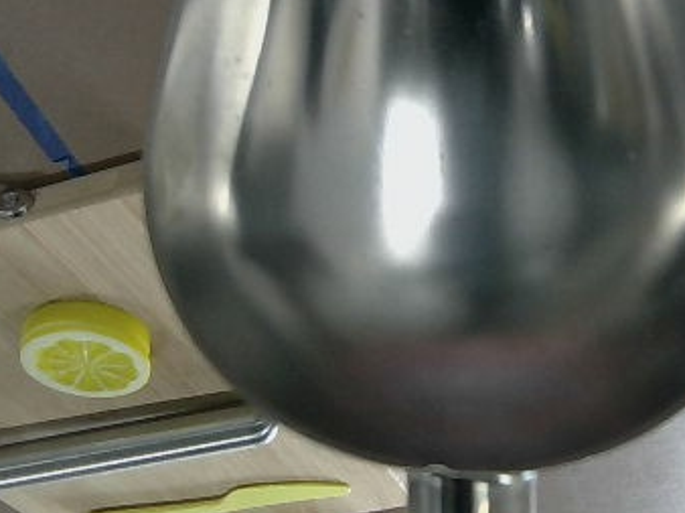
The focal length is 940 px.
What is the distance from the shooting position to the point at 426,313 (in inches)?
3.94

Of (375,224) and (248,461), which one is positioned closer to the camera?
(375,224)

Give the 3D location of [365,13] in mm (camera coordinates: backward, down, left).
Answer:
(-100, -26, -3)

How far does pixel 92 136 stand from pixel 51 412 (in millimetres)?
202

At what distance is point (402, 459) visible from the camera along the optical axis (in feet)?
0.357

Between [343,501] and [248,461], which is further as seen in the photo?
[343,501]

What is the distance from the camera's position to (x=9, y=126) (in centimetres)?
37.2

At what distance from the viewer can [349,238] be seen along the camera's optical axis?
0.330 feet

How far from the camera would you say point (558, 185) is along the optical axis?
0.098 m

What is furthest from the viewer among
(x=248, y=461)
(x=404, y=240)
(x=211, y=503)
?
(x=211, y=503)

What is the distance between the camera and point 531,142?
98 mm

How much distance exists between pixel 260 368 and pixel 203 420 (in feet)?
1.321

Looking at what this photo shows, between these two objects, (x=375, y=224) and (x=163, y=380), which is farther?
(x=163, y=380)

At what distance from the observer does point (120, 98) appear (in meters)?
0.358

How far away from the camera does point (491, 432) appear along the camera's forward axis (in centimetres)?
10.4

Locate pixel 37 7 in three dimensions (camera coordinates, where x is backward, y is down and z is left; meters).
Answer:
(-0.325, -0.086, 0.105)

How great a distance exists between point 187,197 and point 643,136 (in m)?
0.053

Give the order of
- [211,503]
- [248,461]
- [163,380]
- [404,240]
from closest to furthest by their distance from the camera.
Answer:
1. [404,240]
2. [163,380]
3. [248,461]
4. [211,503]

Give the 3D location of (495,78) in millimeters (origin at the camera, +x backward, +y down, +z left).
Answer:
(-98, -19, -16)

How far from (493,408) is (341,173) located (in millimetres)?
30

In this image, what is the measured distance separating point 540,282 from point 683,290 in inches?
0.70

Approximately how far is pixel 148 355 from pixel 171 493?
0.576 ft

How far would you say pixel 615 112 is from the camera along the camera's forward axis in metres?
0.100
